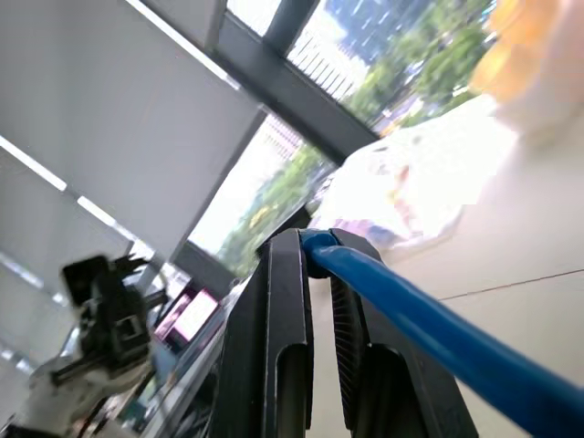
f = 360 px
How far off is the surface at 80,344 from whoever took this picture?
29.8 cm
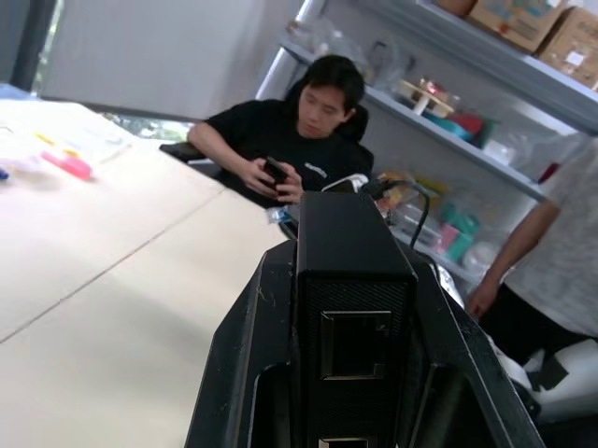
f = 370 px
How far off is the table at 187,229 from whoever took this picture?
54.1 cm
